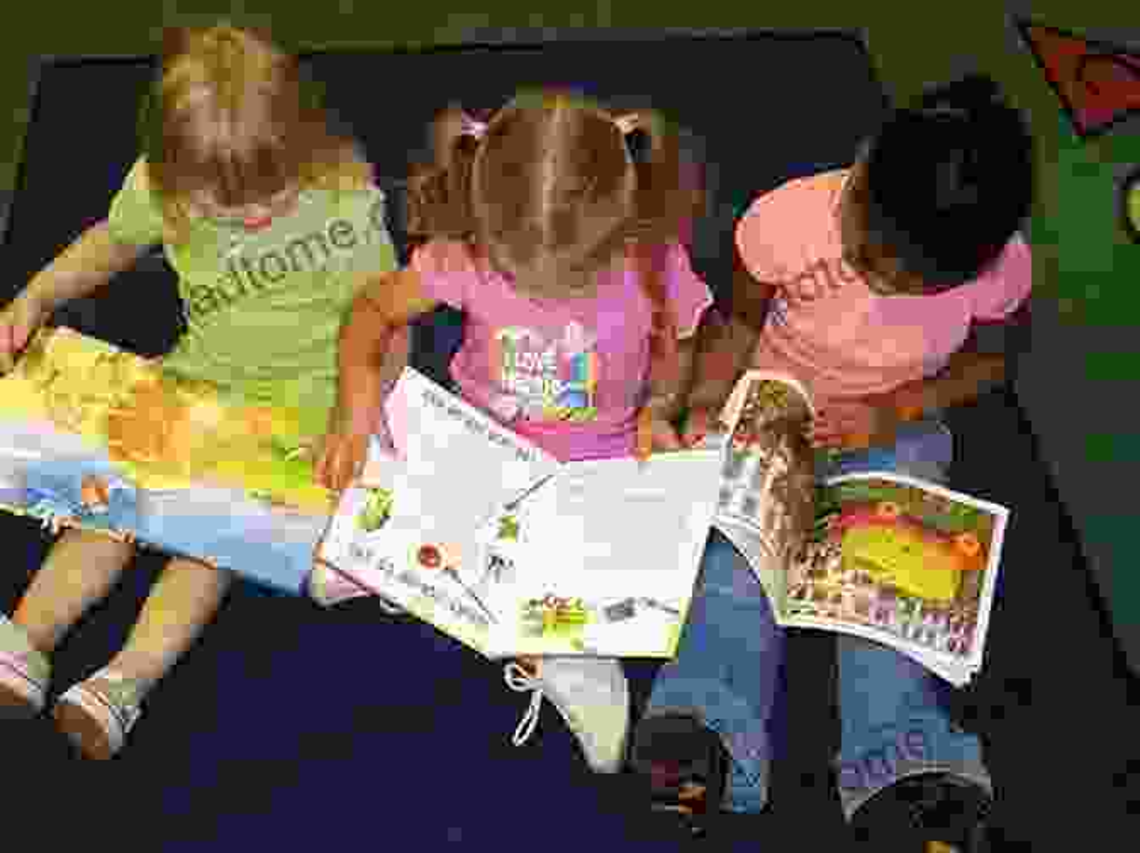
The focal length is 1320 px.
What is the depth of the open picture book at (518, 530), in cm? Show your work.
Endpoints: (337, 497), (692, 586)
Actual size: about 35.0 cm
Size in the image = sqrt((692 - 337)^2 + (586 - 497)^2) = 366 px
Depth = focal length * actual size / size in the image = 1320 * 35.0 / 366 = 126.2 cm
